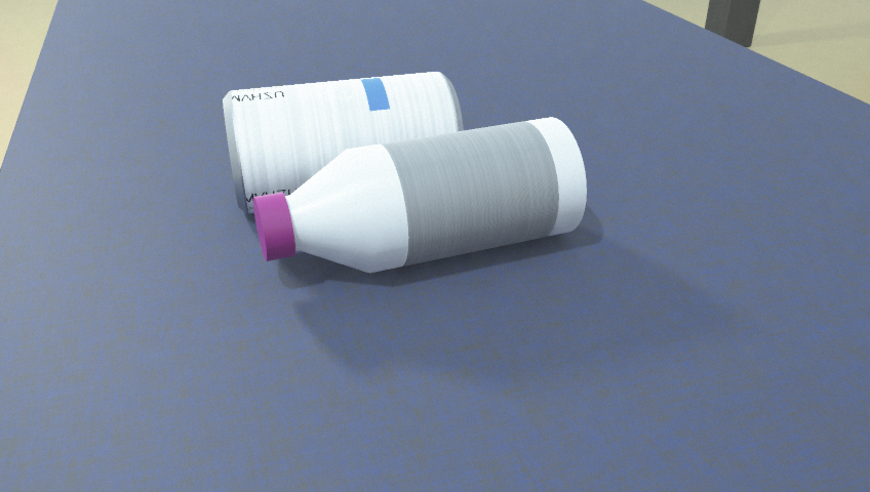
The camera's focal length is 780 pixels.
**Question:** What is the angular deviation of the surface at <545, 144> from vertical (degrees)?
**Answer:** 61°

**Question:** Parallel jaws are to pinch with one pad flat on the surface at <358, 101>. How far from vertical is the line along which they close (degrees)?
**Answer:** 30°

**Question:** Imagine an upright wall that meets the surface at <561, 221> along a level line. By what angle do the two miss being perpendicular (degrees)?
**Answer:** 69°

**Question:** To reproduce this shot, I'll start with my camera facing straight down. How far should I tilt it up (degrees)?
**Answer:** 58°

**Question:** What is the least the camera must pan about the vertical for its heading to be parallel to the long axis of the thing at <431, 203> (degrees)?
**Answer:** 70°

